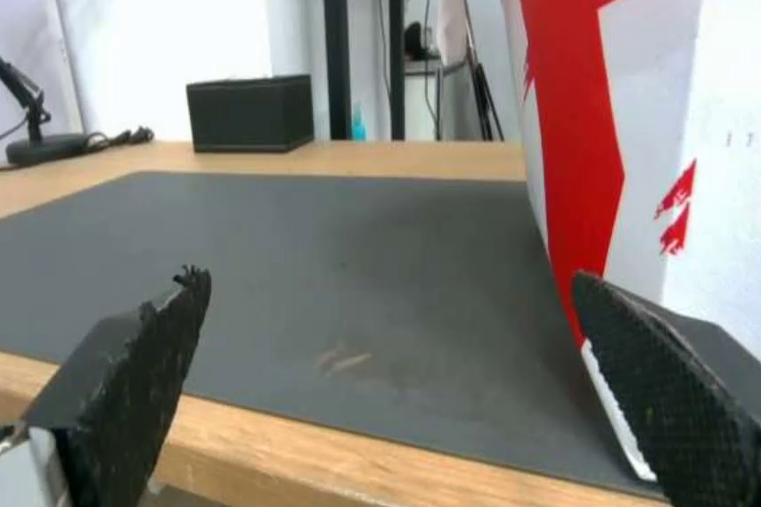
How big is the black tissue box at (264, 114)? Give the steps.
Physical size ≈ 22.7 cm
Edge pixels: (190, 120), (312, 111)
Size in the image = √((312 - 190)² + (120 - 111)²) = 122 px
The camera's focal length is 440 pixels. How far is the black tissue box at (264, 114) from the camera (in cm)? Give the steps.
Depth = focal length · physical size / size in the image = 440 · 22.7 / 122 = 81.9 cm
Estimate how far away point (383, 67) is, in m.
1.56
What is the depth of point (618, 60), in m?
0.16
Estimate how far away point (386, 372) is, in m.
0.24
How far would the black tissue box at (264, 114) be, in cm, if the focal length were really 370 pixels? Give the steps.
Depth = focal length · physical size / size in the image = 370 · 22.7 / 122 = 68.8 cm
